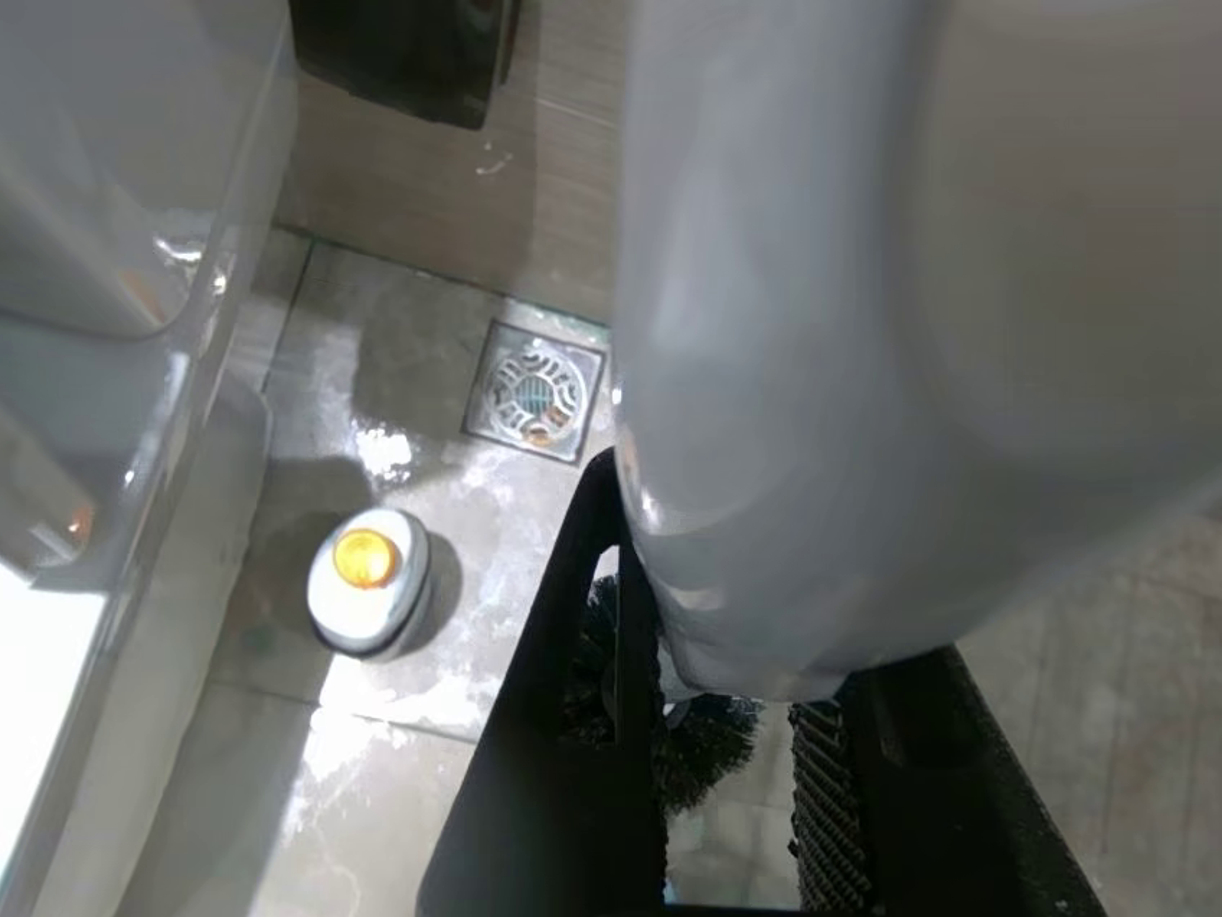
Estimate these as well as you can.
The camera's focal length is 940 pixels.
Width-wise, the floor drain comes in at 9.6 centimetres.
